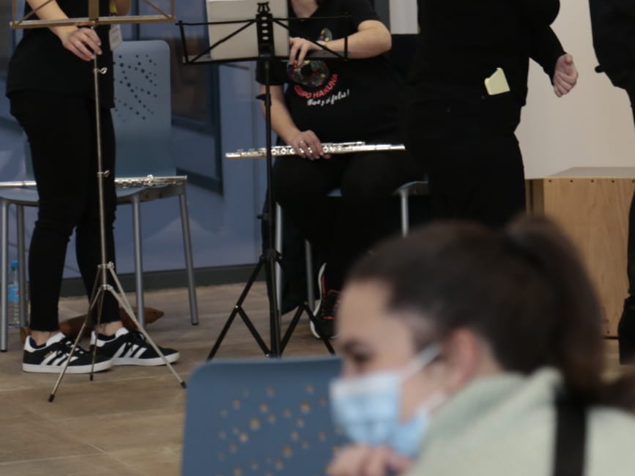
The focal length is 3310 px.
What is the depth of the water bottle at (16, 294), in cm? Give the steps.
Edges: (16, 263), (17, 326)
True size ≈ 23.0 cm
Size in the image = √((17 - 16)² + (326 - 263)²) = 63 px
Distance from the camera = focal length × true size / size in the image = 3310 × 23.0 / 63 = 1208.4 cm
